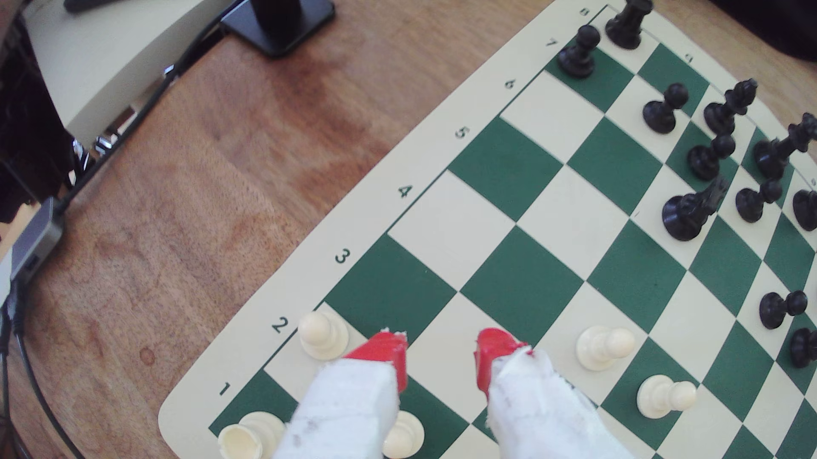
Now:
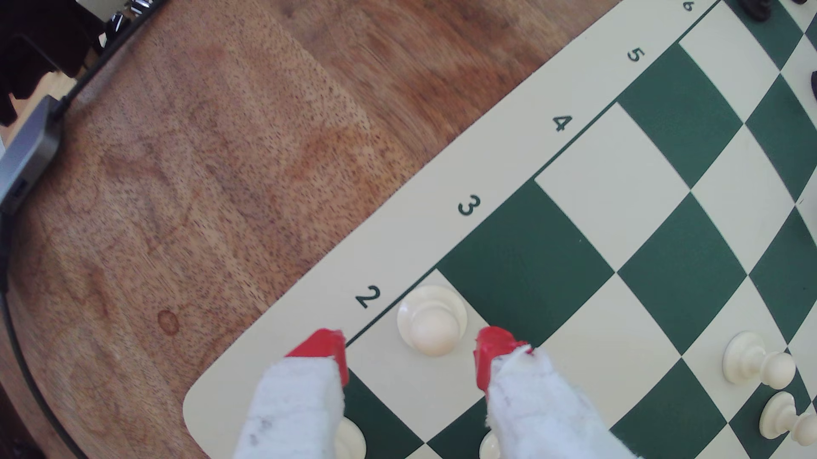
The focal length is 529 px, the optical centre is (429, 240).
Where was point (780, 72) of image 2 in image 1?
[604, 114]
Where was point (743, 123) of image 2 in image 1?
[564, 164]
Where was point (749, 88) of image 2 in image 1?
[570, 135]
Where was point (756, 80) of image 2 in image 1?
[578, 127]
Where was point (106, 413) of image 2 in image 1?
[100, 433]
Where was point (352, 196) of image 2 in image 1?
[265, 258]
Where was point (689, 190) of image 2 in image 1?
[515, 223]
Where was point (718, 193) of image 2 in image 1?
[544, 222]
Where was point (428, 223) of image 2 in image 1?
[316, 271]
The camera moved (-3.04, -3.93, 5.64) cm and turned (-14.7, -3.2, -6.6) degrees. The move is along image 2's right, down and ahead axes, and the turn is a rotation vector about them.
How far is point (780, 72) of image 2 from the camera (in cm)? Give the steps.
Same point in image 1: (604, 114)
Lens distortion: too large to triangulate
Estimated depth ≈ 14.5 cm
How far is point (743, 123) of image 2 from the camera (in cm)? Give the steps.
Same point in image 1: (564, 164)
Lens distortion: too large to triangulate
Estimated depth ≈ 14.4 cm
